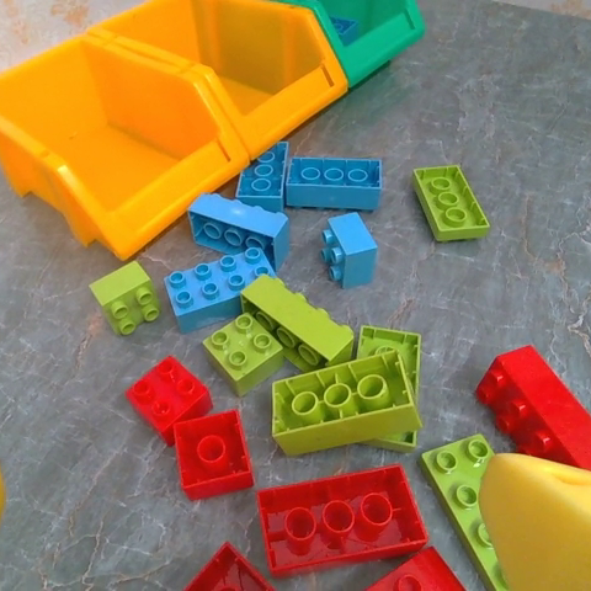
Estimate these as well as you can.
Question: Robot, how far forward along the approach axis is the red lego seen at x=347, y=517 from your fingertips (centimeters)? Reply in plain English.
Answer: Only counting the approach direction, the red lego seen at x=347, y=517 is forward of the fingertip plane by 7.2 centimeters.

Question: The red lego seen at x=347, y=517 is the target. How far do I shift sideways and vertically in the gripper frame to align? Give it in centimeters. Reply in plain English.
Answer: Aligning the claw with the red lego seen at x=347, y=517 in the gripper frame takes 4.5 centimeters to the right and 9.8 centimeters down.

